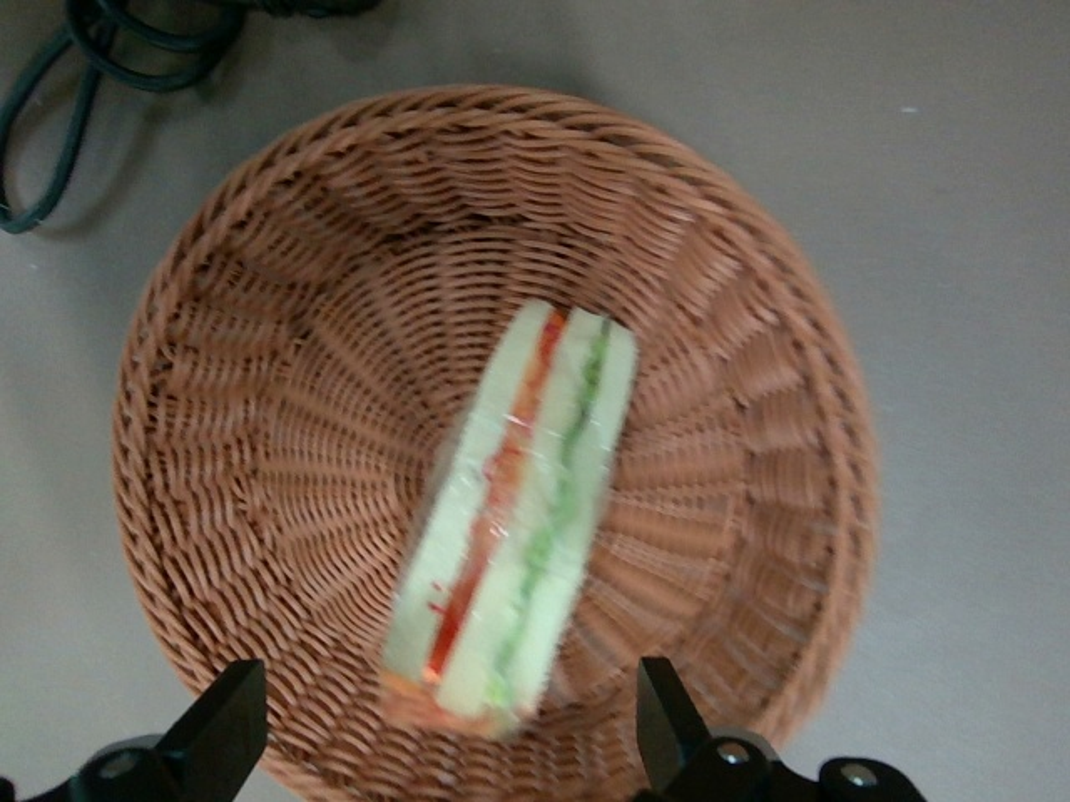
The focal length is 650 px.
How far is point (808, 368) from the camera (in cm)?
21.8
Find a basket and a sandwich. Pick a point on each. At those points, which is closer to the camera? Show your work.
Basket: at (251, 333), depth ≈ 27.4 cm
Sandwich: at (517, 520), depth ≈ 20.7 cm
Compare the depths: 20.7 < 27.4
Closer: sandwich
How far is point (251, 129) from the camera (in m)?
0.290
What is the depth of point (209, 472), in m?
0.281
